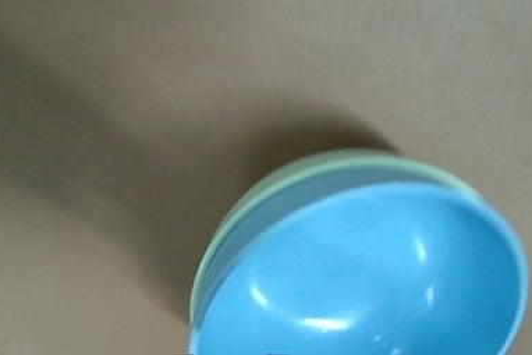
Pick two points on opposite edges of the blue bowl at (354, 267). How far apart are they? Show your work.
Real size ≈ 12.5 cm
Edge pixels: (193, 305), (526, 286)
Size in pixels = √((526 − 193)² + (305 − 286)²) = 334 px
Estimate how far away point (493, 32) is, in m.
0.234
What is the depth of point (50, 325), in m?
0.280
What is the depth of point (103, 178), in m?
0.247
